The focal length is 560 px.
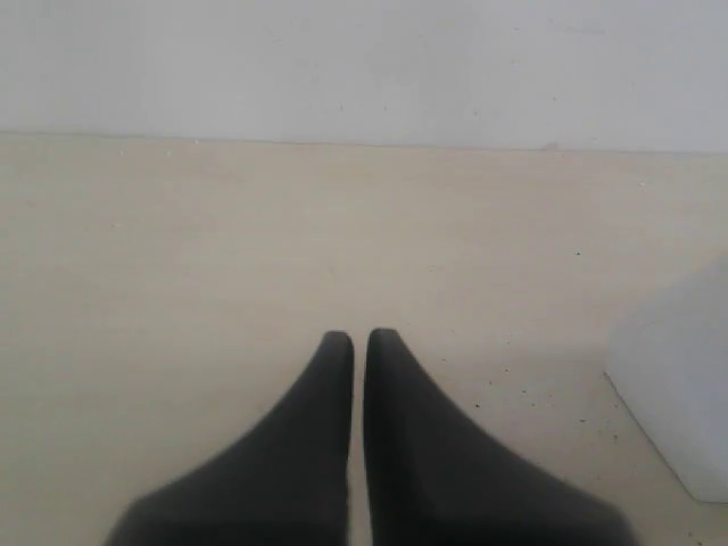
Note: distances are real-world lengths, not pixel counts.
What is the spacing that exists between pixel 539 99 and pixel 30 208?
0.569 meters

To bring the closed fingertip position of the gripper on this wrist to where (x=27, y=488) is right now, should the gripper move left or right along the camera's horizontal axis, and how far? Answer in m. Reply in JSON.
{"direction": "left", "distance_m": 0.172}

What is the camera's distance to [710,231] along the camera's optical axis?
1.911 ft

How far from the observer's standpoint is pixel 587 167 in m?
0.700

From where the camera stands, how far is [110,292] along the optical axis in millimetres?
422

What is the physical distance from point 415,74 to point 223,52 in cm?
21.5

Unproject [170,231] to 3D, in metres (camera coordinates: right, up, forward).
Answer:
(-0.171, 0.014, 0.499)

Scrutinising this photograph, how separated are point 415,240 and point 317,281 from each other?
11.3 centimetres

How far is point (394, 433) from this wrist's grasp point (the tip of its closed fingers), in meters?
0.043

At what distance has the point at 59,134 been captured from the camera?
25.66 inches

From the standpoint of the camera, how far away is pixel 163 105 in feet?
2.083

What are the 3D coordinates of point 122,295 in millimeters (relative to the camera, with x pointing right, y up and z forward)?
(-180, -36, 421)

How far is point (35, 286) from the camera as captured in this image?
1.386 ft

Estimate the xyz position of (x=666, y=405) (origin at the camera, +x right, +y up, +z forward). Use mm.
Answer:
(190, -99, 353)

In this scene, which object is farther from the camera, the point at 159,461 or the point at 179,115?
the point at 179,115

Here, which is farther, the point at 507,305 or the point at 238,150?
the point at 238,150

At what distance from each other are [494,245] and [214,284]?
255 mm

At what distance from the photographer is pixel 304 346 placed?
0.387 meters

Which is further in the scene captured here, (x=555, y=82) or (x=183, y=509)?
(x=555, y=82)

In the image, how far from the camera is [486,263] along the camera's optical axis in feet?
1.623

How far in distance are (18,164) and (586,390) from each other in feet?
1.886

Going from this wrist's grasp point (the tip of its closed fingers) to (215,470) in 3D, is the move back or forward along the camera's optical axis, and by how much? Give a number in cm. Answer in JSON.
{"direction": "back", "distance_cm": 5.6}

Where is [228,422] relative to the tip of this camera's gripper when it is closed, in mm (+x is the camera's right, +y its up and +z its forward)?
(-81, -71, 210)

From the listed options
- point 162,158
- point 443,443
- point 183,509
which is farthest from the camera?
point 162,158

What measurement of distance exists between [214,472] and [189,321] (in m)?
0.355

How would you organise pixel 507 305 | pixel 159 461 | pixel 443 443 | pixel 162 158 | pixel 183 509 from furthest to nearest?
pixel 162 158, pixel 507 305, pixel 159 461, pixel 443 443, pixel 183 509

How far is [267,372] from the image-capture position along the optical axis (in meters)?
0.365
